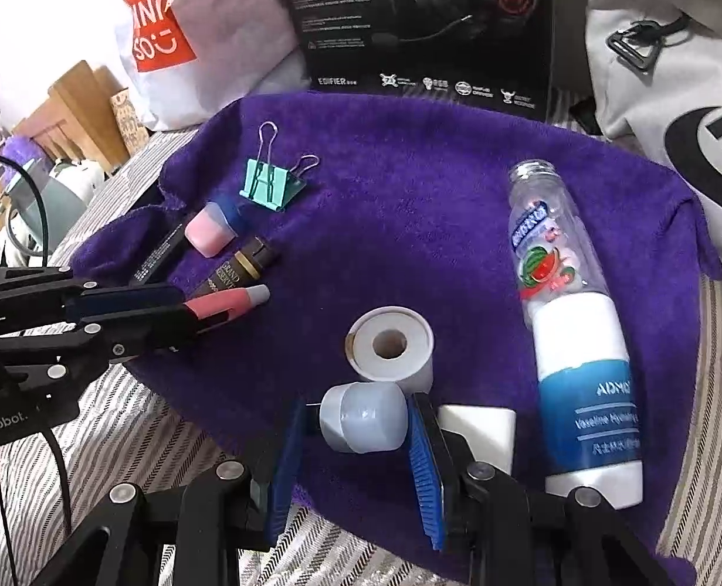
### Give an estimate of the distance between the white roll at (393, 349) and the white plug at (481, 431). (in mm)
44

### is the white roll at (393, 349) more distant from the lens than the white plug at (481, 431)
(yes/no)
yes

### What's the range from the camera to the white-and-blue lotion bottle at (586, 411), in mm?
91

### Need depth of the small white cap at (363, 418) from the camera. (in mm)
103

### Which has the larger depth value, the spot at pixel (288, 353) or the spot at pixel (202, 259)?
spot at pixel (202, 259)

